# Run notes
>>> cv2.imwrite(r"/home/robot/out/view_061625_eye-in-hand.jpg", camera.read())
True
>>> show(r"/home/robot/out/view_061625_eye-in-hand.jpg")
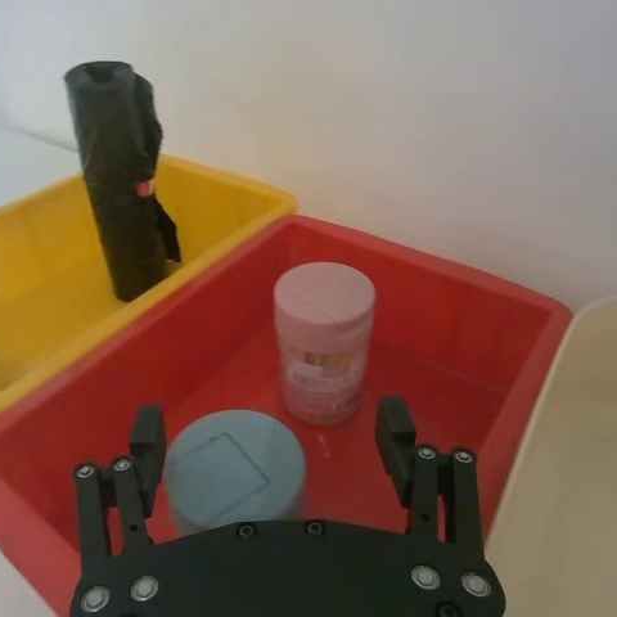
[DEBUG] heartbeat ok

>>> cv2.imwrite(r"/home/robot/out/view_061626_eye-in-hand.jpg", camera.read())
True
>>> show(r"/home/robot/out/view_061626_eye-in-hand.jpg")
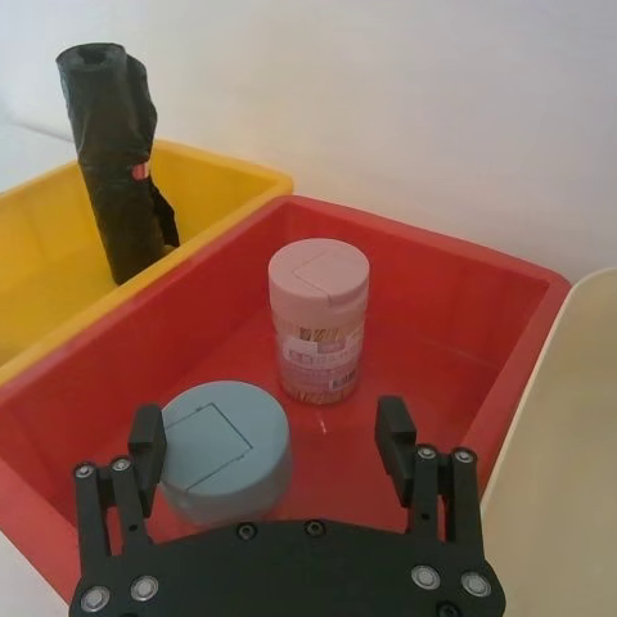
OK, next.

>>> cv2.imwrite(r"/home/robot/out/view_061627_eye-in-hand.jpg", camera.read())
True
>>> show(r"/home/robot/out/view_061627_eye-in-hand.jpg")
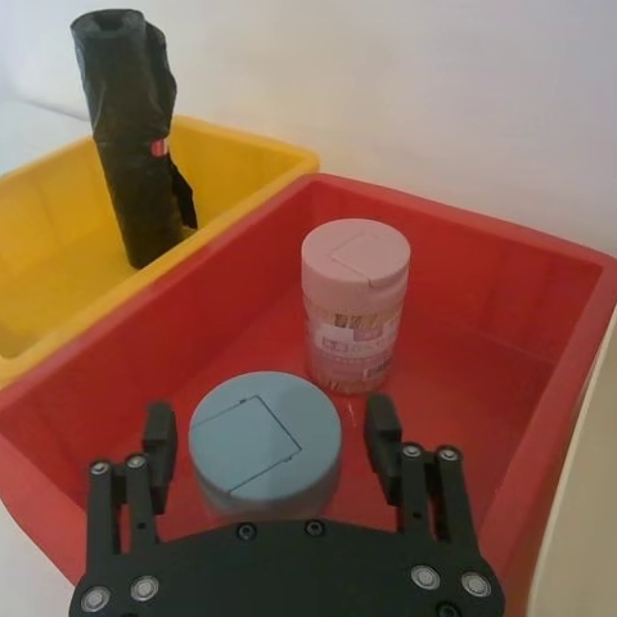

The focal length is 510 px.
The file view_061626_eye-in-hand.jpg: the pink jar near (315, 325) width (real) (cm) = 5
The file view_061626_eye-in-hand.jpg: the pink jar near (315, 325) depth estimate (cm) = 24
